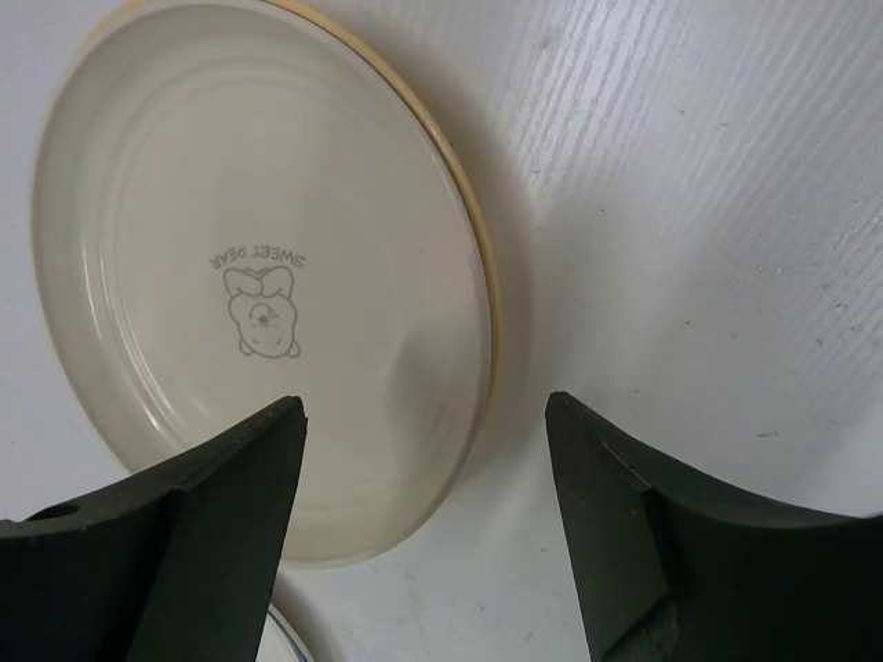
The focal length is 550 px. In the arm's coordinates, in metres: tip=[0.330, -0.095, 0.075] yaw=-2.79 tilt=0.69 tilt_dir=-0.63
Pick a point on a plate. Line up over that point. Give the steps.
Plate: pixel (258, 228)
Going straight down, the gripper lands at: (460, 374)
Offset right in the picture ≈ -0.075 m
Offset up in the picture ≈ 0.042 m
Picture right, in the arm's axes = (cos(yaw), sin(yaw)) = (cos(-2.79), sin(-2.79)) = (-0.939, -0.344)
Picture up, in the arm's axes = (-sin(yaw), cos(yaw)) = (0.344, -0.939)
Move = offset right × picture right + offset up × picture up = -0.075 × (-0.939, -0.344) + 0.042 × (0.344, -0.939) = (0.085, -0.014) m
New position = tip + move = (0.330, -0.095) + (0.085, -0.014) = (0.415, -0.109) m
Distance to move = √(0.085² + (-0.014)²) = 0.086 m
Lined up to begin with (within 0.02 m)? 0.086 ≥ 0.02, so no
